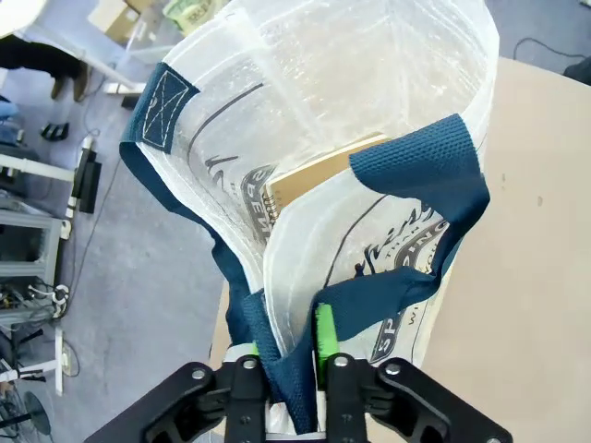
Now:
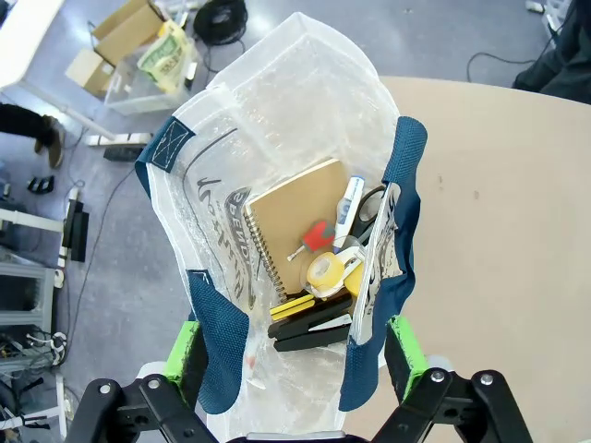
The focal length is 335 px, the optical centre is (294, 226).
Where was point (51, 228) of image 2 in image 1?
[61, 177]
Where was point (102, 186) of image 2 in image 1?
[118, 136]
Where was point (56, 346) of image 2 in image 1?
[58, 299]
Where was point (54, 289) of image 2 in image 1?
[60, 240]
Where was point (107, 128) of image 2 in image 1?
[127, 77]
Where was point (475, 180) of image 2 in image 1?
[541, 183]
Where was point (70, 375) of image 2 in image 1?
[70, 328]
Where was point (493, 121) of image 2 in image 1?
[565, 117]
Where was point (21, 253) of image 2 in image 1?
[30, 201]
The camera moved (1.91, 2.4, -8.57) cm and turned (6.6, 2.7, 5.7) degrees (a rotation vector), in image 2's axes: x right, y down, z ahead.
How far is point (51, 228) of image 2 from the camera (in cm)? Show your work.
Same point in image 1: (61, 177)
Lens distortion: too large to triangulate
Depth ≈ 156.4 cm
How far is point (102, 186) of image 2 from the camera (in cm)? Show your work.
Same point in image 1: (118, 136)
Lens distortion: too large to triangulate
Depth ≈ 166.4 cm
